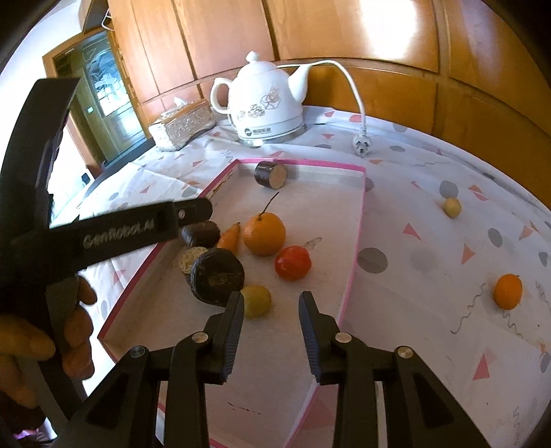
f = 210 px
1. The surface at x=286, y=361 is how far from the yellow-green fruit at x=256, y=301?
About 0.05 metres.
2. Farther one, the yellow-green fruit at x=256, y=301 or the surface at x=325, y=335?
The yellow-green fruit at x=256, y=301.
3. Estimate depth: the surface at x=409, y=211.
About 0.21 metres.
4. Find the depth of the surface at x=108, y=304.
About 0.21 metres.
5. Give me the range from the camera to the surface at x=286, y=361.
About 0.14 metres.
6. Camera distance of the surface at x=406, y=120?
About 0.32 metres.
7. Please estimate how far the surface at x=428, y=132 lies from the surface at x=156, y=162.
About 0.65 metres.
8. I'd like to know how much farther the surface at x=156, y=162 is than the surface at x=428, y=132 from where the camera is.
About 0.19 metres.
